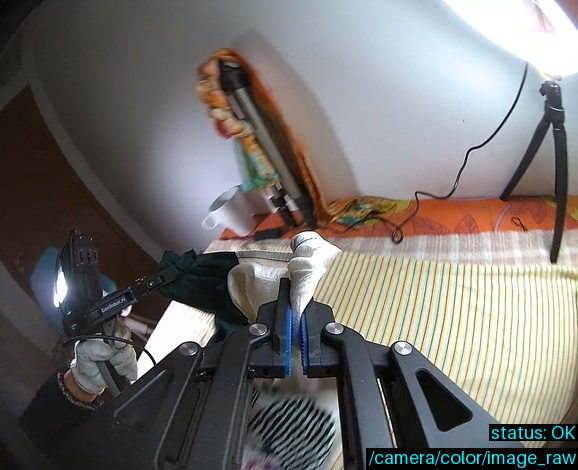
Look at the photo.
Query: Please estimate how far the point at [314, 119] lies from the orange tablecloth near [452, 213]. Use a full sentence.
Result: The distance of the point at [314, 119] from the orange tablecloth near [452, 213] is about 25 cm.
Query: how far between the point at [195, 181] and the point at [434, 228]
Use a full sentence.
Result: Between the point at [195, 181] and the point at [434, 228], the distance is 57 cm.
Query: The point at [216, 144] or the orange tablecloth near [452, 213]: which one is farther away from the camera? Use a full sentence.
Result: Checking the point at [216, 144] against the orange tablecloth near [452, 213], the farther from the camera turns out to be the point at [216, 144].
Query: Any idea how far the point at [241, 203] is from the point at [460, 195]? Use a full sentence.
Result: A string stretched from the point at [241, 203] to the point at [460, 195] would measure 43 cm.
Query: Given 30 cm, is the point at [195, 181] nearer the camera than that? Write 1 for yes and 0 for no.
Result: 0
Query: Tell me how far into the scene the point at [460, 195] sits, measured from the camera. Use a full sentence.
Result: The point at [460, 195] lies at roughly 27 cm from the camera.
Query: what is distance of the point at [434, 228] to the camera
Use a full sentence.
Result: The distance from the camera to the point at [434, 228] is 27 cm.
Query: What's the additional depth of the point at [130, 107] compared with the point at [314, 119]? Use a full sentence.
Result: Subtracting the depth of the point at [314, 119] from that of the point at [130, 107] gives 14 cm.
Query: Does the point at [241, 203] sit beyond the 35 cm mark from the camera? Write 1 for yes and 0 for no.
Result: 1
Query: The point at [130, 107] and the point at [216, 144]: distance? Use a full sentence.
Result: The Euclidean distance from the point at [130, 107] to the point at [216, 144] measures 35 cm.
